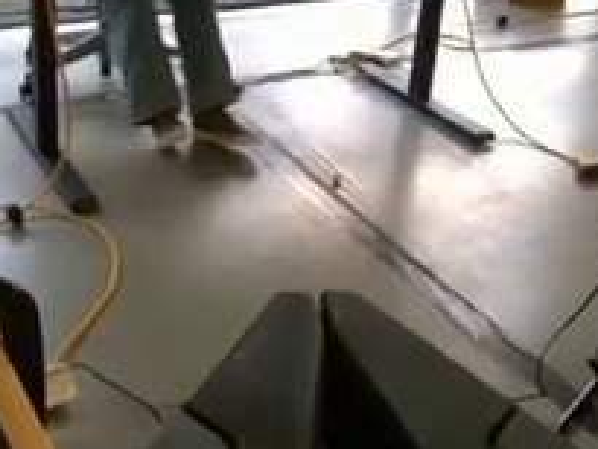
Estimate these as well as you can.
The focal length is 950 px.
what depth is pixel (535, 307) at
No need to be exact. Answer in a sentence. Seen from the camera, pixel (535, 307) lies at a depth of 233 centimetres.
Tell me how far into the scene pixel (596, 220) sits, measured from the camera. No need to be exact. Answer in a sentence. The distance between the lens and pixel (596, 220) is 276 centimetres.
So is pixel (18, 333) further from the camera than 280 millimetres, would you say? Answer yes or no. Yes.
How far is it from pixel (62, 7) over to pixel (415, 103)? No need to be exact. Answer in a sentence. From pixel (62, 7) to pixel (415, 103) it is 128 centimetres.
